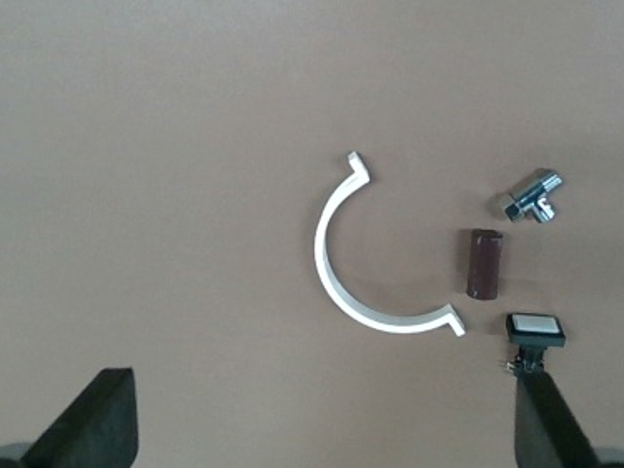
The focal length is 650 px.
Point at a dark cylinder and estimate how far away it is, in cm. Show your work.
Location: (485, 255)
Endpoints: (481, 299), (487, 231)
Apparent span = sqrt((487 - 481)**2 + (299 - 231)**2) = 68 px
Actual span ~ 6.4 cm
Depth = focal length * actual span / apparent span = 650 * 6.4 / 68 = 61.2 cm
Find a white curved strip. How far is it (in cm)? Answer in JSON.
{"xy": [400, 323], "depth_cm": 61.5}
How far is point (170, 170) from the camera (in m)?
0.617
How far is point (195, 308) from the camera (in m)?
0.642
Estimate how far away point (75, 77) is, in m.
0.605
